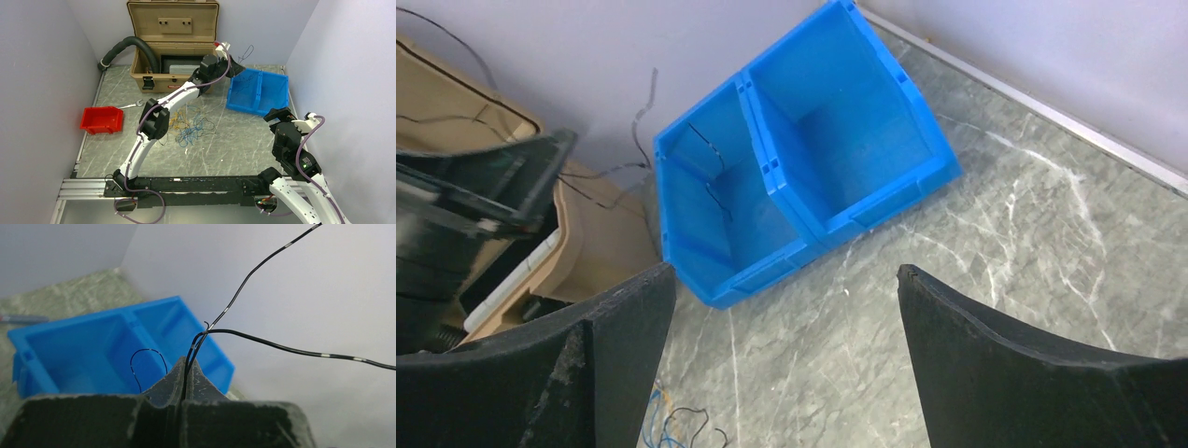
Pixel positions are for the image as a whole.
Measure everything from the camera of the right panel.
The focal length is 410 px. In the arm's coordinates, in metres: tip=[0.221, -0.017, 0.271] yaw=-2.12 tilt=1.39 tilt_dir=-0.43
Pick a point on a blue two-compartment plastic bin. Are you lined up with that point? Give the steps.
Blue two-compartment plastic bin: pixel (883, 201)
Where the gripper would land if lowered vertically: (954, 366)
Error right in the image ~ -0.031 m
Error up in the image ~ 0.148 m
Image right, in the arm's axes = (cos(yaw), sin(yaw)) = (cos(-2.12), sin(-2.12)) = (-0.522, -0.853)
Image up, in the arm's axes = (-sin(yaw), cos(yaw)) = (0.853, -0.522)
Move = error right * image right + error up * image up = -0.031 * (-0.522, -0.853) + 0.148 * (0.853, -0.522) = (0.142, -0.051) m
Target = tip + move = (0.221, -0.017) + (0.142, -0.051) = (0.363, -0.068) m
Length of the move = sqrt(0.142**2 + (-0.051)**2) = 0.151 m
Lined up (within 0.02 m)? 0.151 >= 0.02, so no
